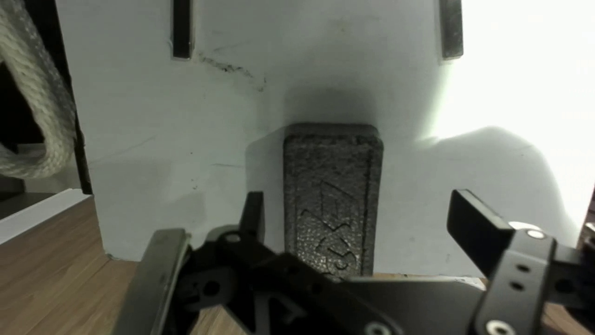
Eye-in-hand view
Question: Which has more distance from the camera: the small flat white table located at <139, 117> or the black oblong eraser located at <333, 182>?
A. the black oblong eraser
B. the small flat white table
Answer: B

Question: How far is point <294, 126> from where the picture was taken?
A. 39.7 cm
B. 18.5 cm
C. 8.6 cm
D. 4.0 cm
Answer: B

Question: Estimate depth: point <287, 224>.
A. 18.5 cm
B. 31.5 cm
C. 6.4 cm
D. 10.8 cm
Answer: A

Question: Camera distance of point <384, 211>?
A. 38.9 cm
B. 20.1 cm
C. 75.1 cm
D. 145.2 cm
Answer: B

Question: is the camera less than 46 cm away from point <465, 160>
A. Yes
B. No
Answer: A

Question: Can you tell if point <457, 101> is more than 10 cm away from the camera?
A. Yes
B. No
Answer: A

